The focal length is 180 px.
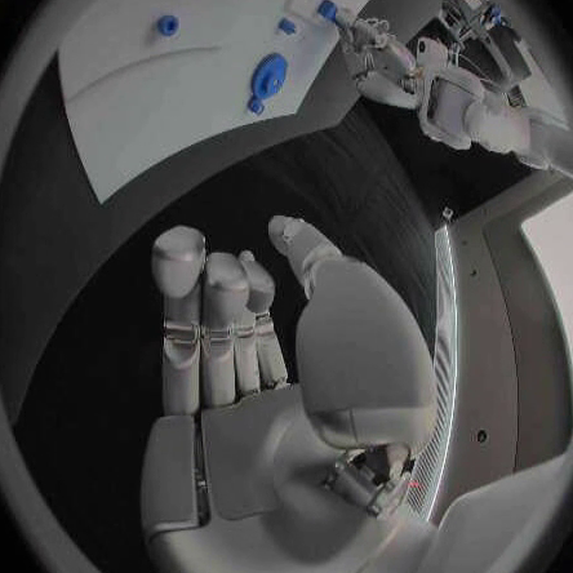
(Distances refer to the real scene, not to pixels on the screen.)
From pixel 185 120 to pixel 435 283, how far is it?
2645mm

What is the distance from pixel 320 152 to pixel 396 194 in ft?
3.72

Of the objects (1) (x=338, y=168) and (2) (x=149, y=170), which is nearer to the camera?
(2) (x=149, y=170)

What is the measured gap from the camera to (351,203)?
104.6cm

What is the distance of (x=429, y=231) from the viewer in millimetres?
2055

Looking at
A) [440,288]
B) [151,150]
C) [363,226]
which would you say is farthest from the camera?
[440,288]

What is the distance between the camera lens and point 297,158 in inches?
34.42

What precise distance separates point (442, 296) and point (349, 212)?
5.761 feet

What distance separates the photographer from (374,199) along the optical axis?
124.1 centimetres

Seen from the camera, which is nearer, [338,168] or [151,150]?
[151,150]

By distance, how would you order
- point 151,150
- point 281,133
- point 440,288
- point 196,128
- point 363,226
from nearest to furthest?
1. point 151,150
2. point 196,128
3. point 281,133
4. point 363,226
5. point 440,288

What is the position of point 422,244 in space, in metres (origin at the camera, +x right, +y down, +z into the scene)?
(1.675, -0.413, 1.719)

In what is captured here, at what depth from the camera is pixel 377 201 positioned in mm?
1254

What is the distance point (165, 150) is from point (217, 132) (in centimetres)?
8.1

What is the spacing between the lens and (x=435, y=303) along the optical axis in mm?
1635

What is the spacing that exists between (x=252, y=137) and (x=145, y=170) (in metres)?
0.21

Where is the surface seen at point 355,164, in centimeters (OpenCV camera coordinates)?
(55.6, -79.1, 120.5)

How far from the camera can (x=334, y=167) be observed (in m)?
1.04

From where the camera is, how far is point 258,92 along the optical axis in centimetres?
18.0

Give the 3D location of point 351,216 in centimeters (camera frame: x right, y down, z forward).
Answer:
(41.1, -35.7, 101.6)

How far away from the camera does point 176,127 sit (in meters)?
0.14

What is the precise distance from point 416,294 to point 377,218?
0.70 metres

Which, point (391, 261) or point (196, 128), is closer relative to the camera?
point (196, 128)
